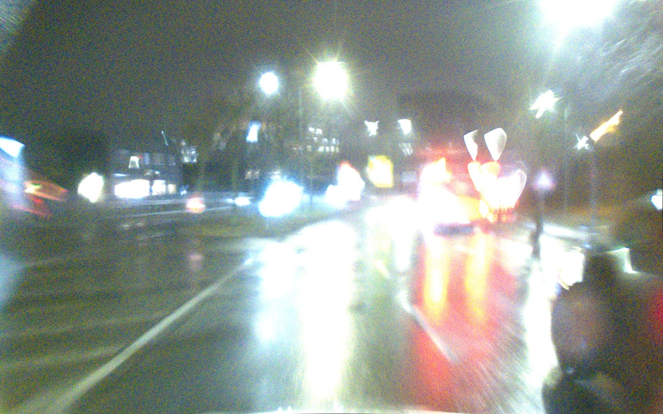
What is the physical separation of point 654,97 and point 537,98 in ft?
35.1

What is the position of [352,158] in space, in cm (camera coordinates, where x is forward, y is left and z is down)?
(7690, -218, -600)

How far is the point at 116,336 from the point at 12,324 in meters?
1.40

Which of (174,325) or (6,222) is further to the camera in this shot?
(6,222)

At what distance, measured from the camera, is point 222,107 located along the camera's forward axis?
78.5ft

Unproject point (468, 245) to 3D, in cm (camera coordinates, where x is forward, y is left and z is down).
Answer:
(2814, -663, 200)

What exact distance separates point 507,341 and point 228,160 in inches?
796

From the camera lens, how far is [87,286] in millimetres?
9199

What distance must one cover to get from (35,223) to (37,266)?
47.3ft

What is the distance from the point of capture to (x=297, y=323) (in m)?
6.92

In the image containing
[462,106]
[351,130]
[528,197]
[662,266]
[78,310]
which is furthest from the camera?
[351,130]

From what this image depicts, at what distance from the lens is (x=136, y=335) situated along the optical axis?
244 inches

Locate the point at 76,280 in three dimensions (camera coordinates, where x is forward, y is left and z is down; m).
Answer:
(9.83, 4.60, 1.29)

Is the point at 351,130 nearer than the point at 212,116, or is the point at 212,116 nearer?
the point at 212,116

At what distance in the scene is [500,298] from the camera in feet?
29.6

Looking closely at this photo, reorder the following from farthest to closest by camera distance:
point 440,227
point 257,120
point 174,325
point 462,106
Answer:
point 462,106 > point 440,227 > point 257,120 > point 174,325

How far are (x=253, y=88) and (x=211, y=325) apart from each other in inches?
743

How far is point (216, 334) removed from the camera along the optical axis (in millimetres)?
6467

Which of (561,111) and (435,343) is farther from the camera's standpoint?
(561,111)

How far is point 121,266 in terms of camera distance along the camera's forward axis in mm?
12165

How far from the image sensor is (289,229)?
24.4 metres

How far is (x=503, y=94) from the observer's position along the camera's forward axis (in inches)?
1051

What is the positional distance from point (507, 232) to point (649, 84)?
11.4 m
